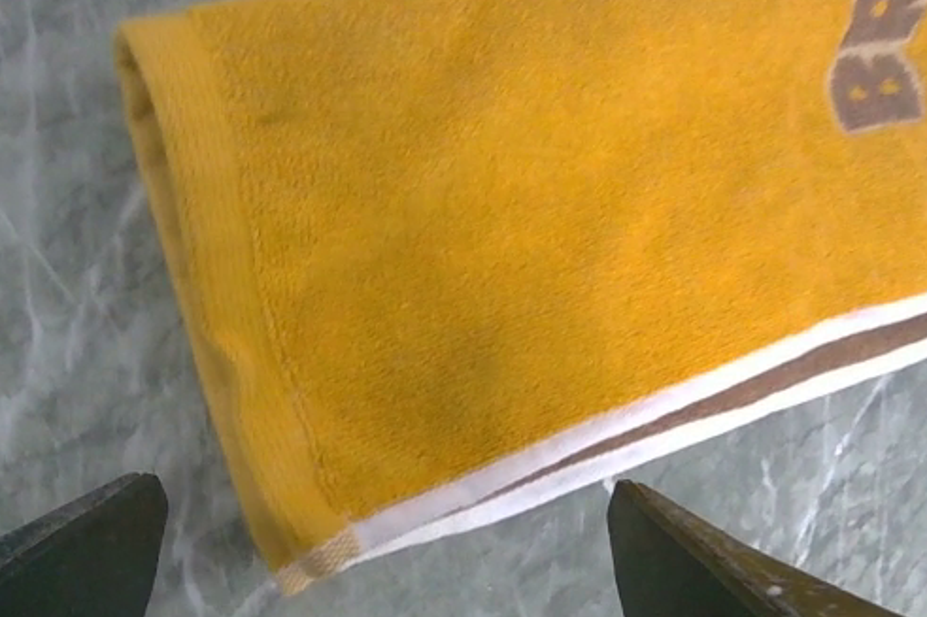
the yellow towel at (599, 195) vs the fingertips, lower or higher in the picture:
higher
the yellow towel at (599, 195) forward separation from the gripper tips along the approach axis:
8.5 centimetres
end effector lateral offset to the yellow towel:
5.0 centimetres to the right
